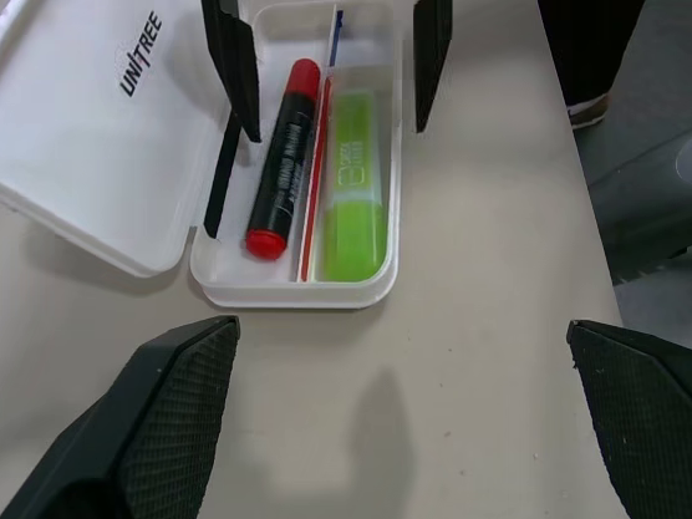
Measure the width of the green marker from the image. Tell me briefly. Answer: The green marker measures 2.4cm across.
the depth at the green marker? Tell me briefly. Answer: From the lens, the green marker is about 21.5cm away.
